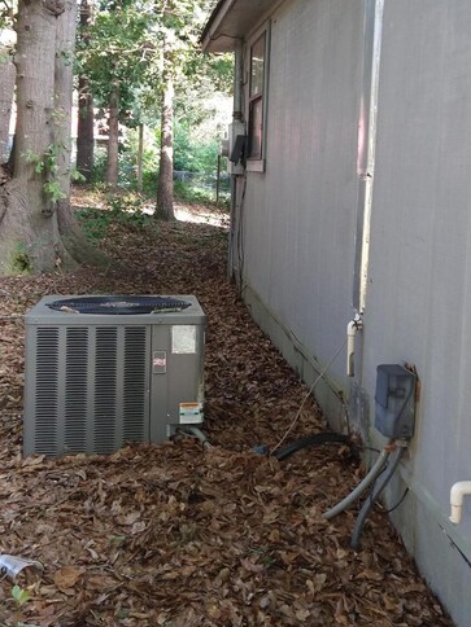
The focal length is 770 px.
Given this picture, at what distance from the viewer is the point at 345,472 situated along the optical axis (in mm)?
3800

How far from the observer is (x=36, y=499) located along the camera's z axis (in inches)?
142

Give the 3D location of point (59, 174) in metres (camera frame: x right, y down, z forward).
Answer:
(-1.95, -1.56, 8.62)

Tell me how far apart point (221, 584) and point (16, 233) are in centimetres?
636

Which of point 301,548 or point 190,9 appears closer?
point 301,548

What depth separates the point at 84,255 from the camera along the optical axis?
9.38 meters

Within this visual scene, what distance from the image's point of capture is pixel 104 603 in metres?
2.84

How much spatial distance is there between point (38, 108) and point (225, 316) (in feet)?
10.4

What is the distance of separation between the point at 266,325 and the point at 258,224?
3.95ft

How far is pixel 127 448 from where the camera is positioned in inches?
157

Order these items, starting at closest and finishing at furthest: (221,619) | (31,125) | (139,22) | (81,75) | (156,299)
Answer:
1. (221,619)
2. (156,299)
3. (31,125)
4. (139,22)
5. (81,75)

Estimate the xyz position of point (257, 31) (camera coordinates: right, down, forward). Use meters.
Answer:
(0.23, -2.96, 7.83)

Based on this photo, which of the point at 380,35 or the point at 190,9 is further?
the point at 190,9

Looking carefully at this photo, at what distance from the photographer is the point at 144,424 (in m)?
4.05

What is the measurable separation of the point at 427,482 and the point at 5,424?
8.45 ft

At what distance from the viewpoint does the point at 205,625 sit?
2.67 m

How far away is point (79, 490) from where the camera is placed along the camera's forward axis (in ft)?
11.9

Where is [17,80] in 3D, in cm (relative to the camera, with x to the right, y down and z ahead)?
(-238, -256, 844)

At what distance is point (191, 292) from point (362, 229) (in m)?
5.01

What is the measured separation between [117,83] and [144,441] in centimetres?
1239

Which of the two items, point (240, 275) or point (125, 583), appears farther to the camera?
point (240, 275)

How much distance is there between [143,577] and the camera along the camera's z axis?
9.73 feet

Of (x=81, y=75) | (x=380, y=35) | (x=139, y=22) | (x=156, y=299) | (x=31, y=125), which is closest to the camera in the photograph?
(x=380, y=35)
